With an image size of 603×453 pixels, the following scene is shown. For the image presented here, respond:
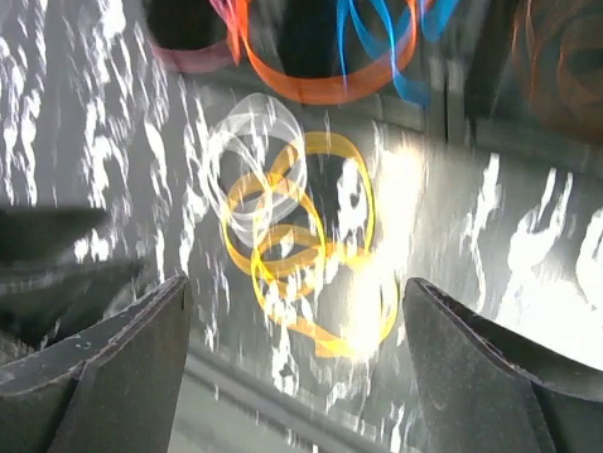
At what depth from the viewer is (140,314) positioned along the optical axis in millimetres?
112

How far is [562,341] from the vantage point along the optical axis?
0.313 m

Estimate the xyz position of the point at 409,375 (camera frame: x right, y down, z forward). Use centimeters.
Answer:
(8.1, 11.2, 37.1)

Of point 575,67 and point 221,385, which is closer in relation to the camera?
point 575,67

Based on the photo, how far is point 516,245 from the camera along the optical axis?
0.321 metres

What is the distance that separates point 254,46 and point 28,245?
0.641 ft

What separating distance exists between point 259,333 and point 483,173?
236 mm

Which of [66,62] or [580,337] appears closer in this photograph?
[580,337]

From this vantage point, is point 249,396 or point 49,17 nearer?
point 249,396

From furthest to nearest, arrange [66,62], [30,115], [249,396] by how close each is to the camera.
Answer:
[30,115] → [66,62] → [249,396]

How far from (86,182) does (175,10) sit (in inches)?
9.75

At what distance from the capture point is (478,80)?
0.272m

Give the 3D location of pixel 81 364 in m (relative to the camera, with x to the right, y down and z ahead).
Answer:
(-0.037, 0.023, 0.084)

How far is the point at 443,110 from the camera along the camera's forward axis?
0.273m

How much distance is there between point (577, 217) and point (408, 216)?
0.108m

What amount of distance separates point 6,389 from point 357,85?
321mm

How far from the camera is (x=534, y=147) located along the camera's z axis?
26.9 centimetres

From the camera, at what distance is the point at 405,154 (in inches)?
13.89

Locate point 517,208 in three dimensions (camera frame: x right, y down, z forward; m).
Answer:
(0.140, -0.011, 0.318)

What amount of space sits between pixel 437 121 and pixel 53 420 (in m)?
0.259

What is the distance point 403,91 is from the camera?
0.329m

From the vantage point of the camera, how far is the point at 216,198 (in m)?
0.450

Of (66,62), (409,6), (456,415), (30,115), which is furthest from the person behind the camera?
(30,115)
